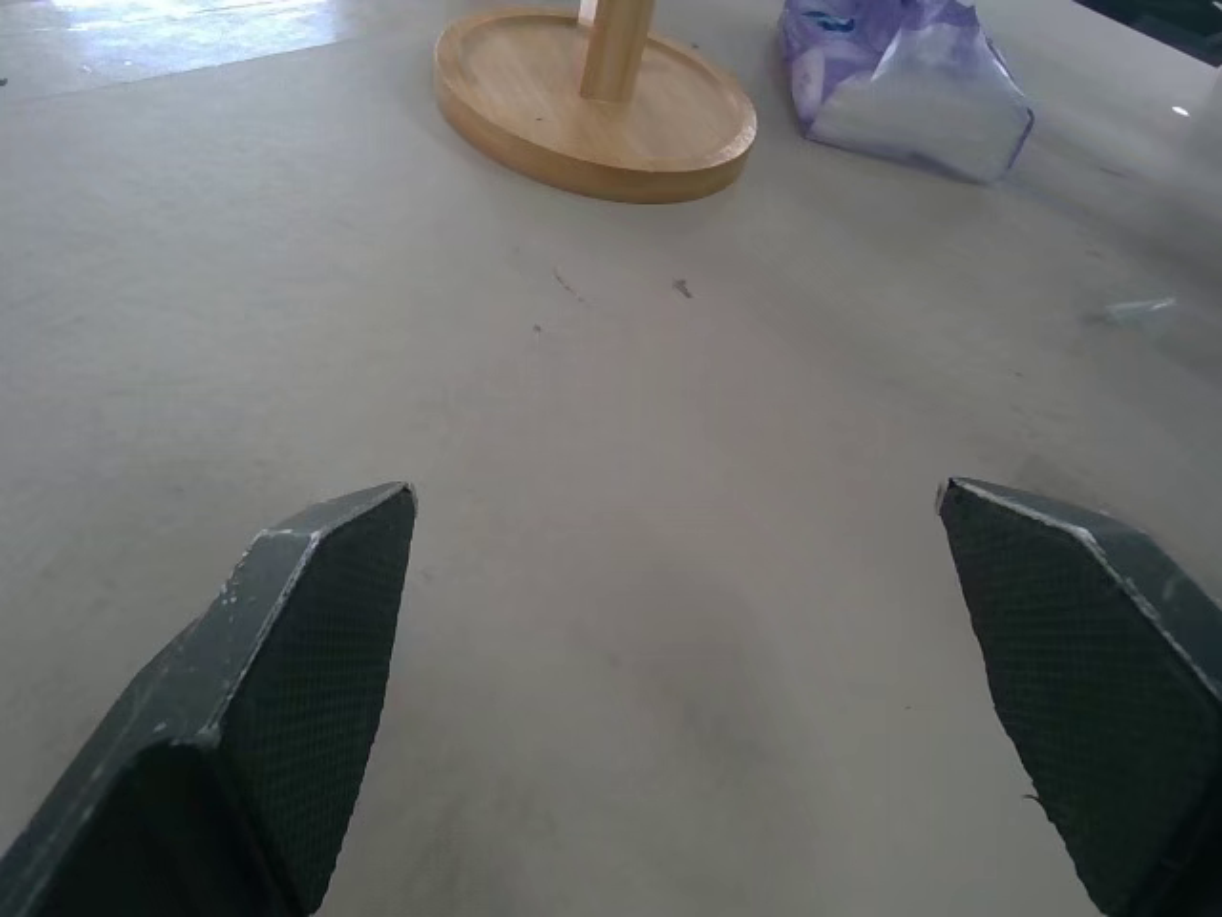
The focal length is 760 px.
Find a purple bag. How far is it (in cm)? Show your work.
Pixel: (892, 77)
Edges: (791, 90), (1018, 90)
Size in the image = 1018 - 791 = 227 px
Real size ≈ 9.0 cm
Depth = focal length · real size / size in the image = 760 · 9.0 / 227 = 30.1 cm
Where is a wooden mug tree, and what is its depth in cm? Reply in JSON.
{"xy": [600, 109], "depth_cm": 26.3}
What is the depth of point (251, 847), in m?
0.06
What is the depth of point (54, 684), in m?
0.11
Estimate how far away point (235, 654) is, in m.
0.06
